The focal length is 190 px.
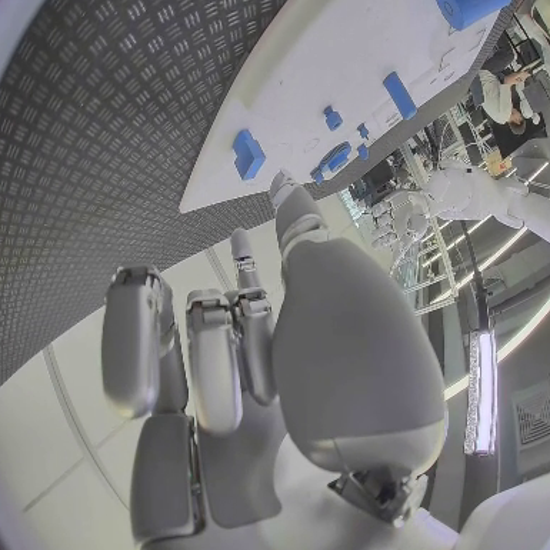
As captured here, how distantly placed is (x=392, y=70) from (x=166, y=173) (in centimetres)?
20.3

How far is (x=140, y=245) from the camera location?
0.188 m

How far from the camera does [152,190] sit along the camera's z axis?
0.440 feet

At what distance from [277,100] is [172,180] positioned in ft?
0.316

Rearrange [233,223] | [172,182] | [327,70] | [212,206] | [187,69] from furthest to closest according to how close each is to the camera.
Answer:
[233,223], [212,206], [172,182], [327,70], [187,69]

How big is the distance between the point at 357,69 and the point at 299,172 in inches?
7.40

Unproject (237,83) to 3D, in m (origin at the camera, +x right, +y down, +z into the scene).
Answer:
(-0.024, -0.089, 0.092)

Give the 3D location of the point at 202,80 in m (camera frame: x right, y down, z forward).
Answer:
(-0.042, -0.083, 0.082)

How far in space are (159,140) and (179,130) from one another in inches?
0.54

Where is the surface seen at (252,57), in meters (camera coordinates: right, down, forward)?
(-0.015, -0.095, 0.080)

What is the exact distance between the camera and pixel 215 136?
122 millimetres

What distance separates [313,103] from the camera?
0.131 meters

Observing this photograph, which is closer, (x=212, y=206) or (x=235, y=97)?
(x=235, y=97)

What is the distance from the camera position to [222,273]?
41.63 inches

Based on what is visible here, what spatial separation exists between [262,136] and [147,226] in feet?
0.428

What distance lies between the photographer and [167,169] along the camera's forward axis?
0.415 feet

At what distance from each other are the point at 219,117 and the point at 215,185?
77 millimetres

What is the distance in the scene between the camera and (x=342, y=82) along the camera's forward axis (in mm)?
114

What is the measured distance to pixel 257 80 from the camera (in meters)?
0.090

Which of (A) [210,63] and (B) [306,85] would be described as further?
(B) [306,85]

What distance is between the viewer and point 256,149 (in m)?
0.128

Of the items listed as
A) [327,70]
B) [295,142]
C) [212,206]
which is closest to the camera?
[327,70]

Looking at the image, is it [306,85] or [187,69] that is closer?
[187,69]
